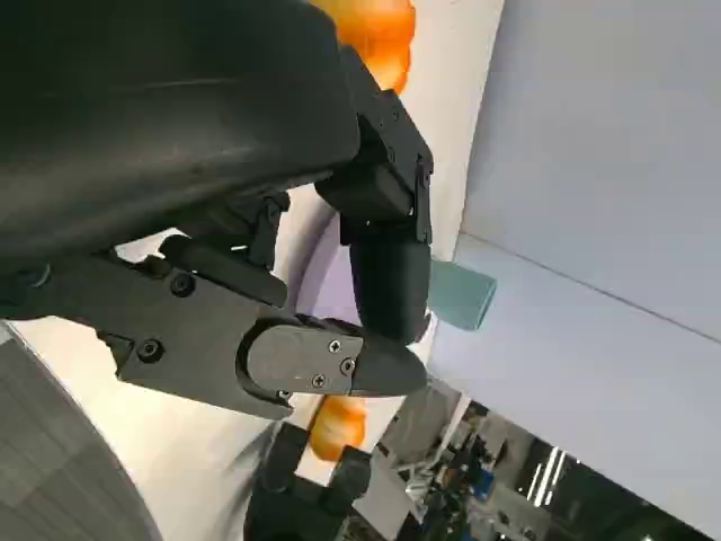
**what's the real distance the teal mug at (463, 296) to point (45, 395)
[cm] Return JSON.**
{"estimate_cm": 102.6}

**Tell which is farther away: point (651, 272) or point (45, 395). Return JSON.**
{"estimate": "point (45, 395)"}

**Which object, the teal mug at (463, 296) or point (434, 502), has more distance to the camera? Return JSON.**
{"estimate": "point (434, 502)"}

